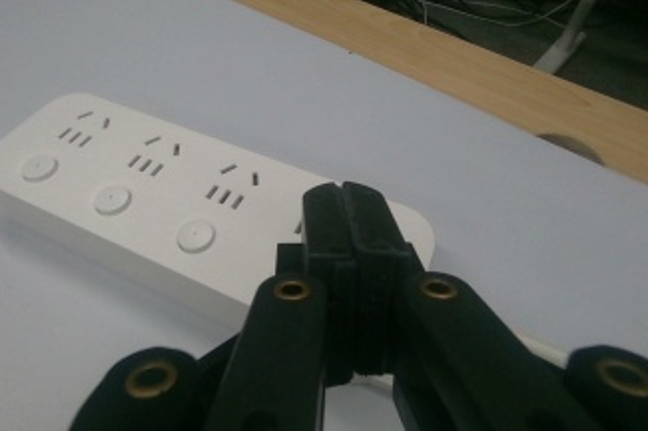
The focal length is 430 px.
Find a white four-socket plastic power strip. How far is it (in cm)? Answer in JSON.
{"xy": [158, 208], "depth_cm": 17.7}
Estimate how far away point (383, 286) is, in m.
0.078
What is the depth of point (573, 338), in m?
0.176
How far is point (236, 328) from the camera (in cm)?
17.2
